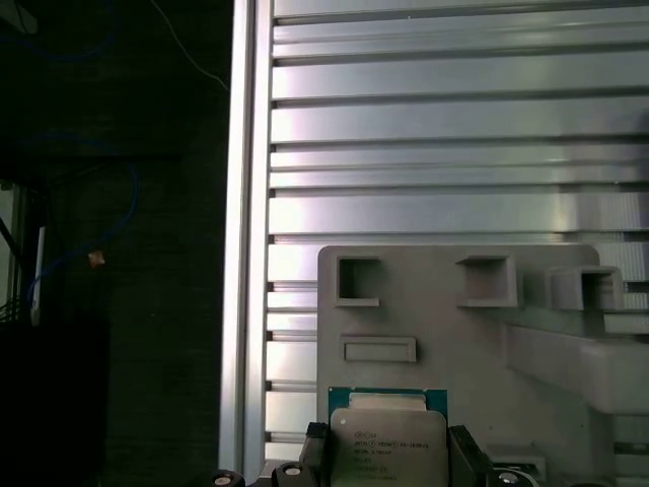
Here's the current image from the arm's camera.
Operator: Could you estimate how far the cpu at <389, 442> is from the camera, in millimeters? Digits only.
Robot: 144
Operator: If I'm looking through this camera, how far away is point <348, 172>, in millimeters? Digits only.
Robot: 335
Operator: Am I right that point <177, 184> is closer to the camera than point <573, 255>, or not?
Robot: no
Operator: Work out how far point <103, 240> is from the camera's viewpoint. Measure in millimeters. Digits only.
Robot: 1280
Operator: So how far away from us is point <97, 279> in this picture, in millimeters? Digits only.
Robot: 1268
